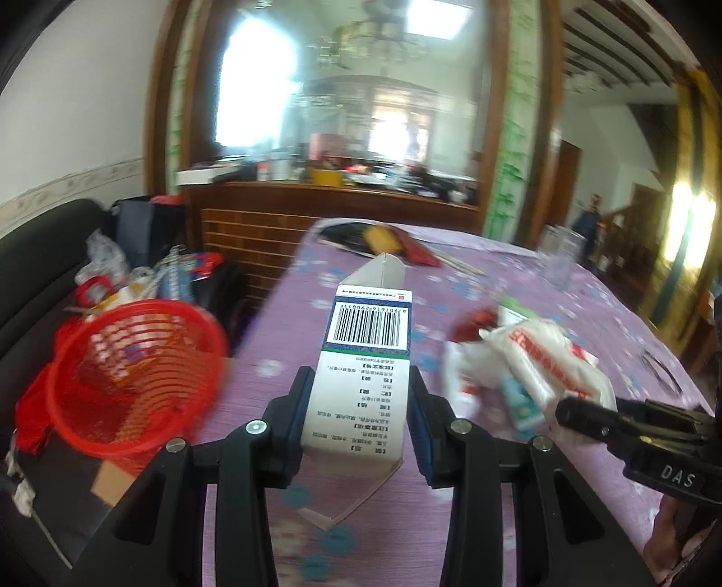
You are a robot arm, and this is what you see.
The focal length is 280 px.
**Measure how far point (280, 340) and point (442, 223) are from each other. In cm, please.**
77.5 centimetres.

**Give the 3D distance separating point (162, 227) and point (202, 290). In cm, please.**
35.1 centimetres.

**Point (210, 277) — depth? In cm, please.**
85.8 centimetres.

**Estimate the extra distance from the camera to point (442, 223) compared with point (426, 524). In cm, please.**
75.7 centimetres.

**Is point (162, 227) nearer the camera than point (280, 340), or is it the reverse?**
Point (280, 340).

